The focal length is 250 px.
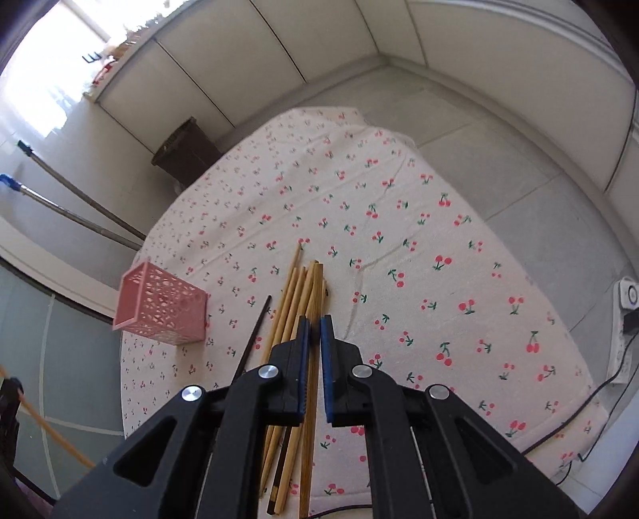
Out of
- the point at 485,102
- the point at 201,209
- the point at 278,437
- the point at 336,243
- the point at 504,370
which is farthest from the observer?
the point at 485,102

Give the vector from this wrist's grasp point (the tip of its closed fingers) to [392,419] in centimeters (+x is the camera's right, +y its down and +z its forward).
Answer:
(2.0, 0.7, -7.3)

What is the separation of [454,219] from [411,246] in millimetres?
50

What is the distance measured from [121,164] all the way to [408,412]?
3.828 feet

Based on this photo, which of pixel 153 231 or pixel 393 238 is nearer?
pixel 393 238

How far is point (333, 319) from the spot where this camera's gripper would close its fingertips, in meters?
0.09

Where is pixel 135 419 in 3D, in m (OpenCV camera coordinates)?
(-0.312, 0.271, 0.275)

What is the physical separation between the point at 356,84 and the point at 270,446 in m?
1.25

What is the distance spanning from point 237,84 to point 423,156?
856mm

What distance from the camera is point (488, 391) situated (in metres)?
0.13

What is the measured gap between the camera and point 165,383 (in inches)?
10.87

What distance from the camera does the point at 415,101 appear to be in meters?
0.69

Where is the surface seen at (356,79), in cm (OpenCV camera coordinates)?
(20.0, -89.2, 93.0)

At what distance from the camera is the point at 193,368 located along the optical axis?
0.865ft

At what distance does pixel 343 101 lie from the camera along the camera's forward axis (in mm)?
872

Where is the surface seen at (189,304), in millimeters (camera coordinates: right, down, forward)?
(-155, 50, 273)

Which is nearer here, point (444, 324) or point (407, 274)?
point (444, 324)

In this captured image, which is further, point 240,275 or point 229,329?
point 240,275

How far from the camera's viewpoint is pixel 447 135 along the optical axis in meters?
0.56

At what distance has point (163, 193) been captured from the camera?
94.3 cm

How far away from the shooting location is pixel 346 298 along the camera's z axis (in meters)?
0.22

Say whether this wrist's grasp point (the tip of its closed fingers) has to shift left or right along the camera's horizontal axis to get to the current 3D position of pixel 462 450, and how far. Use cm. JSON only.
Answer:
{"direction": "right", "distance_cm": 3.7}

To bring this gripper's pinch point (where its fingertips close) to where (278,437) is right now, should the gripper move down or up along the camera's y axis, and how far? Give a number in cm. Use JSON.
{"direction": "down", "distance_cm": 12.2}

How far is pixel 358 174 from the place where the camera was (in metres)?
0.28

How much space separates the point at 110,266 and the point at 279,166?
63.3cm

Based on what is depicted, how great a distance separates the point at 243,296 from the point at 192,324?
0.249 feet

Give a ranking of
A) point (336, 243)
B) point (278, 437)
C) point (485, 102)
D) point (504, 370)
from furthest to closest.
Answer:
1. point (485, 102)
2. point (336, 243)
3. point (278, 437)
4. point (504, 370)
